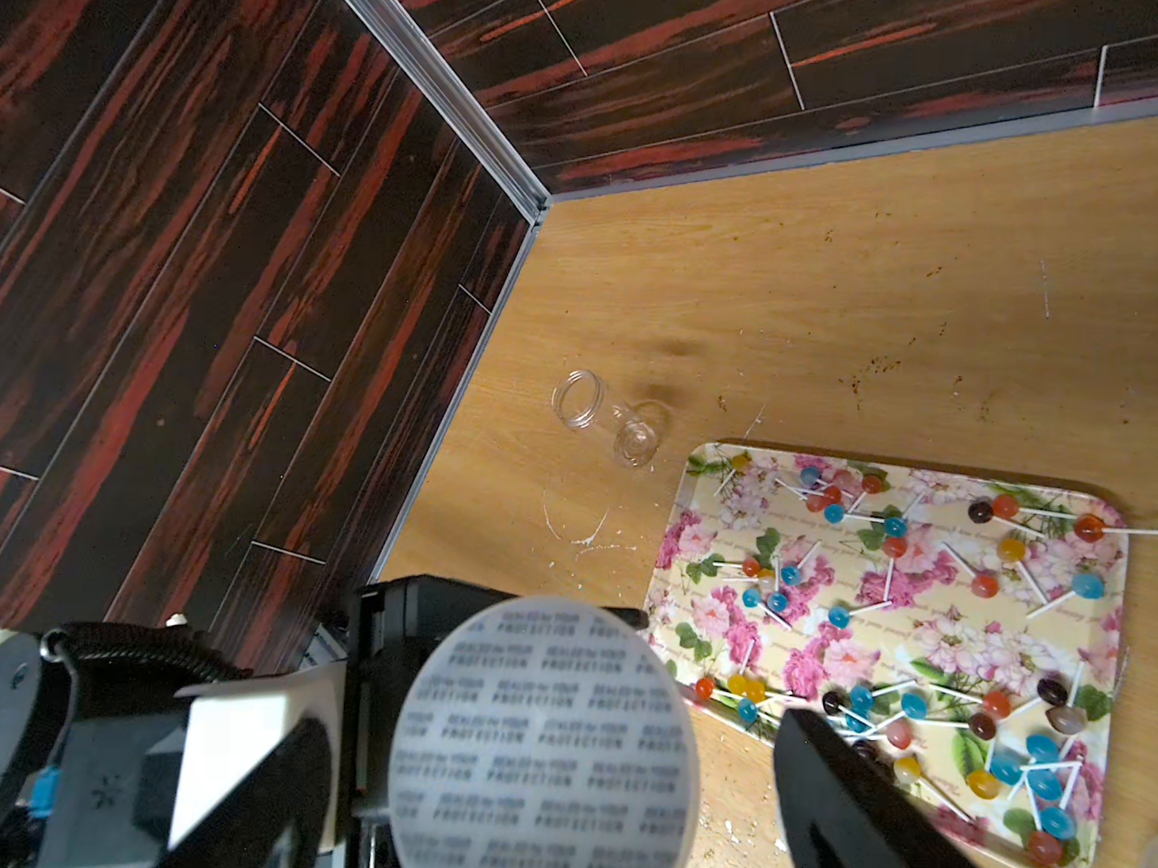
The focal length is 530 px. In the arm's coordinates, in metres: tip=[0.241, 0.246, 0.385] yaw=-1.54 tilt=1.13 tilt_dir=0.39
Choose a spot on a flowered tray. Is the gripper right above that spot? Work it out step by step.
Flowered tray: at (668, 546)
Spot straight below the gripper: (882, 781)
Offset right in the picture ≈ -0.126 m
Offset up in the picture ≈ 0.177 m
Picture right, in the arm's axes = (cos(yaw), sin(yaw)) = (cos(-1.54), sin(-1.54)) = (0.031, -1.000)
Picture up, in the arm's axes = (-sin(yaw), cos(yaw)) = (1.000, 0.031)
Move = offset right · picture right + offset up · picture up = -0.126 · (0.031, -1.000) + 0.177 · (1.000, 0.031) = (0.173, 0.131) m
Target = tip + move = (0.241, 0.246) + (0.173, 0.131) = (0.414, 0.377) m
Distance to move = √(0.173² + 0.131²) = 0.217 m
Lined up (within 0.02 m)? 0.217 ≥ 0.02, so no
